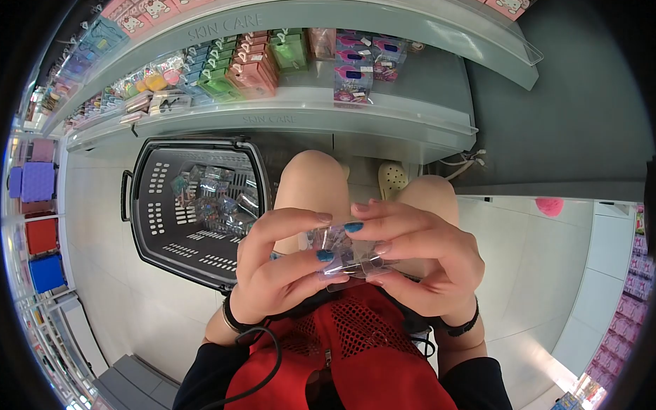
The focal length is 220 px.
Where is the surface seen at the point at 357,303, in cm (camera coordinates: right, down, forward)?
(4.3, 14.5, 29.4)

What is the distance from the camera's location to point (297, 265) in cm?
12.6

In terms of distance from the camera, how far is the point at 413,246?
0.118m

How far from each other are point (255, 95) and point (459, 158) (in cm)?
59.6

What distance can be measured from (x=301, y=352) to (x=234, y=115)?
1.641 ft

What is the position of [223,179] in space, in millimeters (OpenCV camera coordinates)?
(-429, -109, 816)

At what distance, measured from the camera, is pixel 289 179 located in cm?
34.7

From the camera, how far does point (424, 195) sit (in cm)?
32.2

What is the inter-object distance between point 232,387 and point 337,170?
35.7cm

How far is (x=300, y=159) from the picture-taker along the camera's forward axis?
34.9cm

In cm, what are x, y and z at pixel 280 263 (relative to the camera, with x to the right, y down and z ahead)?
(-2.9, 3.5, 12.5)

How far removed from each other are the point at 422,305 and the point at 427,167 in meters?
0.784

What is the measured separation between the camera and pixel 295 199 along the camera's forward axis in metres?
0.329

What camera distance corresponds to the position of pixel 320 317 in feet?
0.936

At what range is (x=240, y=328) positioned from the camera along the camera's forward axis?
0.228m

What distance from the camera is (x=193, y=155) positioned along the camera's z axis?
669 mm
